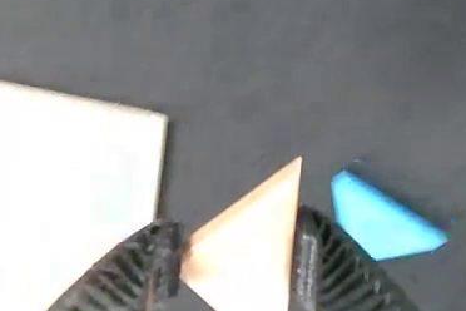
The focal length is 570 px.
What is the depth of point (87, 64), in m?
0.194
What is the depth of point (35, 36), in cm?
19.1
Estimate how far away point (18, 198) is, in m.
0.216
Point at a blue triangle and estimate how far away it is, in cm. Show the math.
Location: (385, 220)
Endpoints: (331, 192), (421, 253)
Apparent span = sqrt((421 - 331)**2 + (253 - 192)**2) = 109 px
Actual span ~ 4.0 cm
Depth = focal length * actual span / apparent span = 570 * 4.0 / 109 = 20.9 cm
